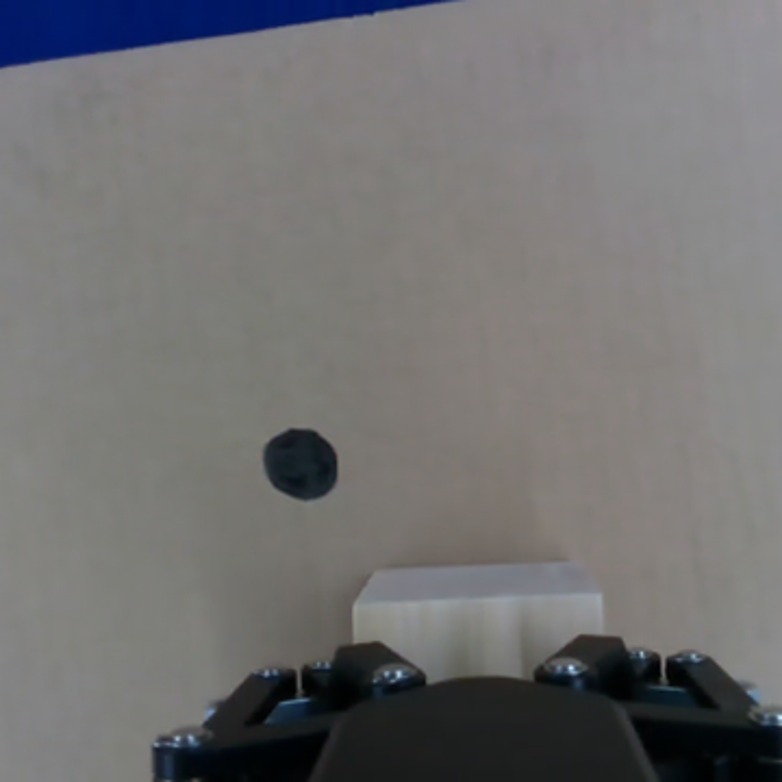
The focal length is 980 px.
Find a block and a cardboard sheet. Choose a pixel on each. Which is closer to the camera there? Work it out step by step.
Block: at (474, 620), depth ≈ 20.8 cm
Cardboard sheet: at (591, 248), depth ≈ 29.7 cm
Comparison: 20.8 < 29.7
Closer: block
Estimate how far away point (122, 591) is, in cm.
29.3
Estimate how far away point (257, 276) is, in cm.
29.7
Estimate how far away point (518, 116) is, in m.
0.30
